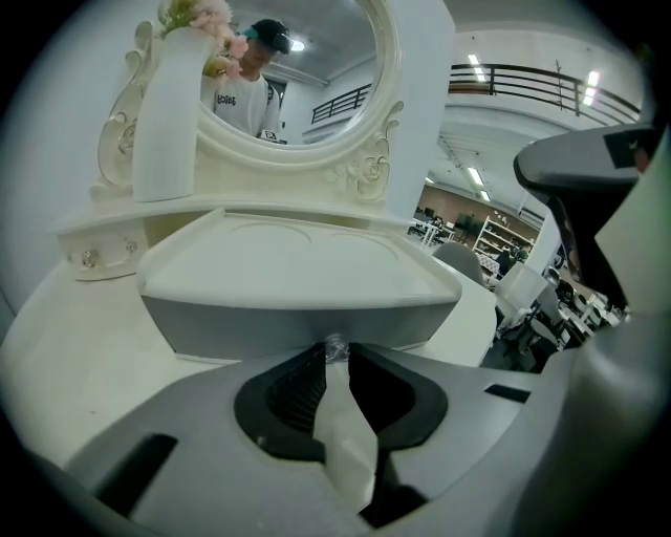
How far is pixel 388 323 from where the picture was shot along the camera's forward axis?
0.109 metres

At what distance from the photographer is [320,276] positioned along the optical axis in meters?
0.106

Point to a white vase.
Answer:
(167, 115)

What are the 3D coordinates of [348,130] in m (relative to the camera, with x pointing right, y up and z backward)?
(0.032, 0.310, -0.297)

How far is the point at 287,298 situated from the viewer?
3.20 inches

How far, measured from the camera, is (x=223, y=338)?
0.080 metres

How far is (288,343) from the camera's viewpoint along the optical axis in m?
0.099

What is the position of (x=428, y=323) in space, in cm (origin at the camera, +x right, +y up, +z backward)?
(8.5, -5.3, -12.8)

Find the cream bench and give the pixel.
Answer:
(64, 356)

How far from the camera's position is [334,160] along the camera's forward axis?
317 millimetres

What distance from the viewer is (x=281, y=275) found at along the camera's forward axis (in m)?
0.096

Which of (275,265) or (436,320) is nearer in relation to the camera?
(275,265)

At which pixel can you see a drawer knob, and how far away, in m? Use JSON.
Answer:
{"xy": [336, 342], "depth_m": 0.114}

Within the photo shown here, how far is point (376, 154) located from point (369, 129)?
0.068 m

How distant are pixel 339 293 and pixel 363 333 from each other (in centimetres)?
3.8

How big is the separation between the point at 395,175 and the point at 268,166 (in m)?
0.379

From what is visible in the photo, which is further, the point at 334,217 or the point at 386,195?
the point at 386,195

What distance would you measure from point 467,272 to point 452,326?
0.722 m

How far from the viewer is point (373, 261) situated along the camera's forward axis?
0.149 m

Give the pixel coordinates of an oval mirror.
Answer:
[299,72]

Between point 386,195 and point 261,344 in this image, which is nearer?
point 261,344
